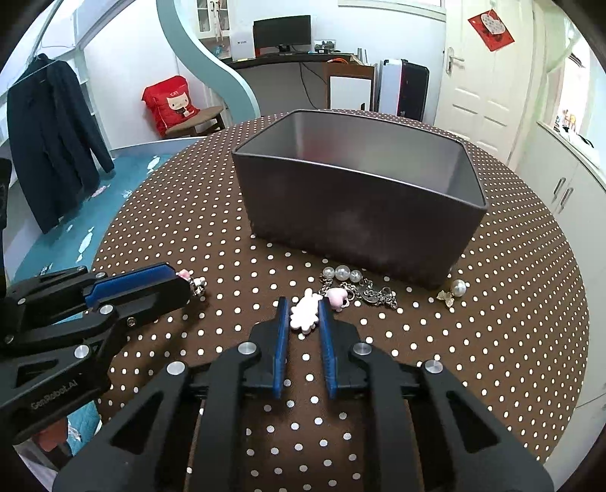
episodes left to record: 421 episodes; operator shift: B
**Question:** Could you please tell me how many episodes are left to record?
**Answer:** There are 421 episodes left to record.

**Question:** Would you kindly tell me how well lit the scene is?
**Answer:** The scene is brightly lit, with some very bright areas in the background.

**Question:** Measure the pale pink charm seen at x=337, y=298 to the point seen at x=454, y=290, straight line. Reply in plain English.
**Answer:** The distance of the pale pink charm seen at x=337, y=298 from the point seen at x=454, y=290 is about 7.8cm.

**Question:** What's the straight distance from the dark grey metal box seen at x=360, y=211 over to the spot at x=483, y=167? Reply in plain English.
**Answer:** In the real scene, the dark grey metal box seen at x=360, y=211 and the spot at x=483, y=167 are separated by 28.1cm, point to point.

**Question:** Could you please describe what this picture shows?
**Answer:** A wide-angle view of a room shows black gripper jaws with blue pads over a round table with a brown polka-dot cover, where beaded trinkets lie beside an open dark metal box.

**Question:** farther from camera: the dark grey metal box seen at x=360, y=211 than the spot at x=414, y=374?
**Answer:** yes

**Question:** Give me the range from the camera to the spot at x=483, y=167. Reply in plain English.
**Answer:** Looking through the camera, the spot at x=483, y=167 is about 24.7cm away.

